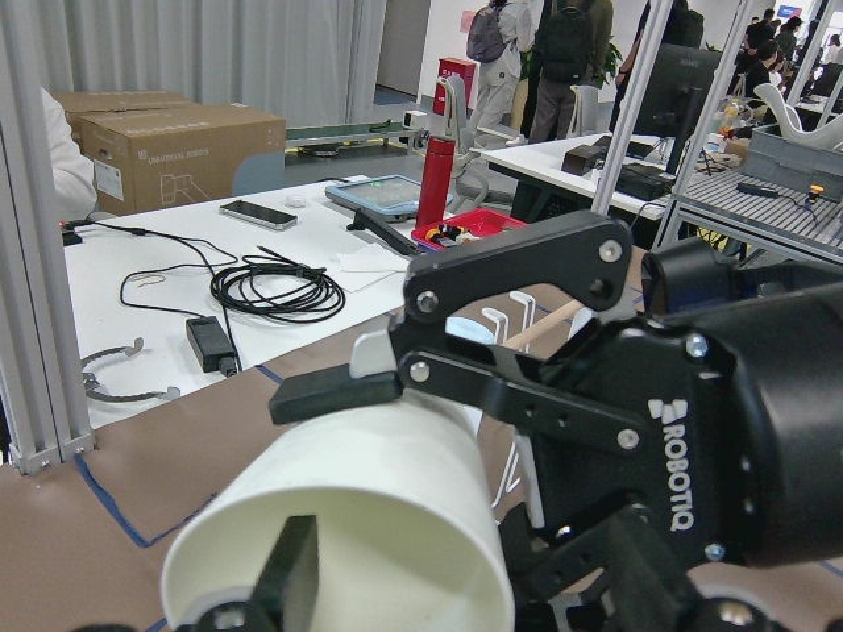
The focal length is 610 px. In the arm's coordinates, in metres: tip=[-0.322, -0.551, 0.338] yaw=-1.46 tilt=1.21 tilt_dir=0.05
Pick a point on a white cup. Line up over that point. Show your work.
White cup: pixel (387, 474)
Where the gripper would land: (472, 537)
Error right in the image ≈ -0.025 m
Error up in the image ≈ -0.019 m (as if seen from straight overhead; perspective puts the point's pixel above the landing spot)
Image right, in the arm's axes = (cos(yaw), sin(yaw)) = (cos(-1.46), sin(-1.46)) = (0.111, -0.994)
Image up, in the arm's axes = (-sin(yaw), cos(yaw)) = (0.994, 0.111)
Move = error right × image right + error up × image up = -0.025 × (0.111, -0.994) + (-0.019) × (0.994, 0.111) = (-0.022, 0.023) m
Goal = tip + move = (-0.322, -0.551) + (-0.022, 0.023) = (-0.344, -0.528) m
Distance to move = √((-0.022)² + 0.023²) = 0.032 m
Already lined up (within 0.02 m)? 0.032 ≥ 0.02, so no
